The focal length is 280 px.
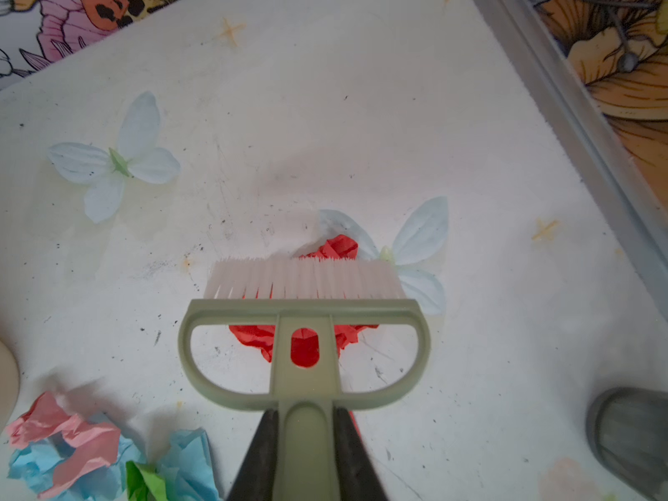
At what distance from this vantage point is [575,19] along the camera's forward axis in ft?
0.98

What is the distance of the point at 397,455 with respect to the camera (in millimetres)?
202

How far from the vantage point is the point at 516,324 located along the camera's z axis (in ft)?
0.73

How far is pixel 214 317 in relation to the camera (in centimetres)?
10.1

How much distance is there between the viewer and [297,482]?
2.38 inches

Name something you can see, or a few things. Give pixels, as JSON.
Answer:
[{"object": "pale green brush", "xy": [303, 312]}]

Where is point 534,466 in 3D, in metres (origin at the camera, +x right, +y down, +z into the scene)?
(0.140, 0.142, 0.206)

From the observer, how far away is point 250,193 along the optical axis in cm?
22.8

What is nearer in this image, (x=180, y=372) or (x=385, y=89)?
(x=180, y=372)

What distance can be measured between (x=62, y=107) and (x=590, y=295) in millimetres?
458

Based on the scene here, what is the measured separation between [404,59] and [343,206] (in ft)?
0.43

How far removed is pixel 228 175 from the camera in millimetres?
230

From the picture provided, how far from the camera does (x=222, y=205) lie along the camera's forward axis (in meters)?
0.23

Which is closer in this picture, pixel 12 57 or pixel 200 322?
pixel 200 322

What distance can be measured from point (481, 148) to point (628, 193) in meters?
0.13

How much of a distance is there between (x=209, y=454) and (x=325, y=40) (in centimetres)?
33.1

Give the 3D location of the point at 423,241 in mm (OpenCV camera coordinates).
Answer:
(68, -6, 229)

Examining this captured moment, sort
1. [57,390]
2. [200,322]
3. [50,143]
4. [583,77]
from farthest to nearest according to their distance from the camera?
1. [583,77]
2. [50,143]
3. [57,390]
4. [200,322]
